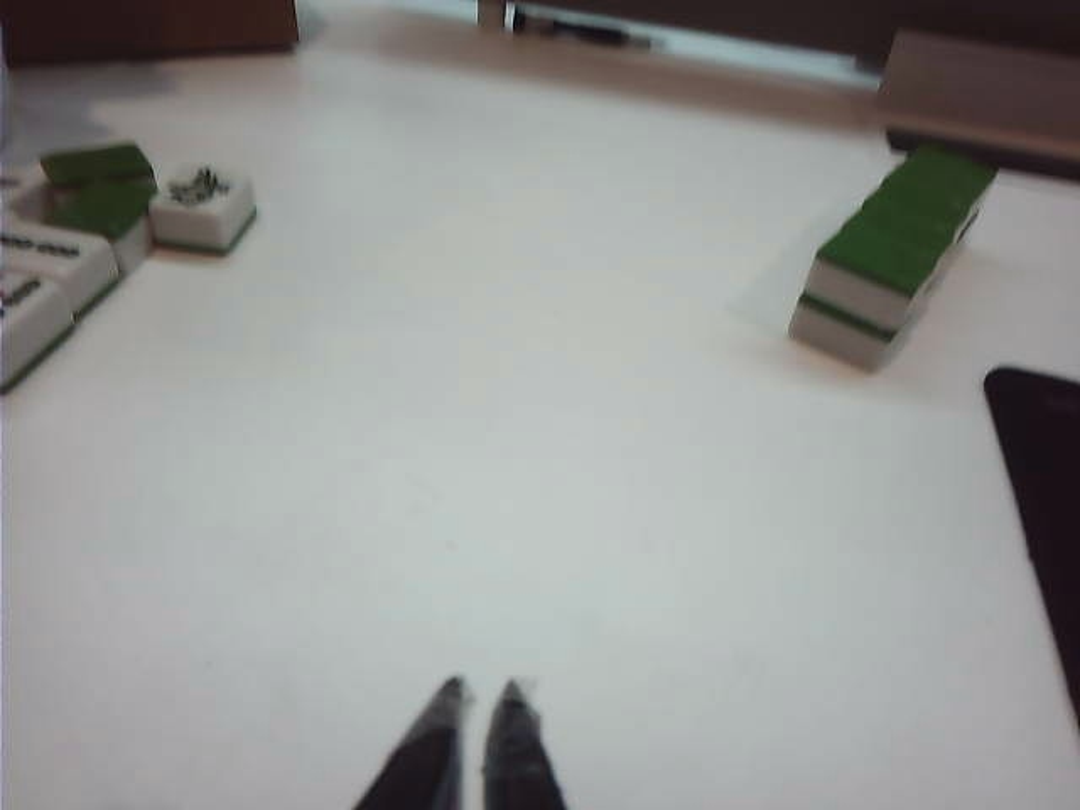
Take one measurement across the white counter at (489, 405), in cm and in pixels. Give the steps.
Actual size ≈ 38.3 cm
Edges: (10, 405), (982, 405)
Apparent size = 982 - 10 = 972 px
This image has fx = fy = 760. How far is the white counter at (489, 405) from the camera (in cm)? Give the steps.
Distance = focal length · actual size / apparent size = 760 · 38.3 / 972 = 29.9 cm
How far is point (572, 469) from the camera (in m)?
0.278
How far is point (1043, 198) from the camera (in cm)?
51.1
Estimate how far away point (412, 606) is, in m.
0.229
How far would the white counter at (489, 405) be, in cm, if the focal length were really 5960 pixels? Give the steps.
Distance = focal length · actual size / apparent size = 5960 · 38.3 / 972 = 234.8 cm
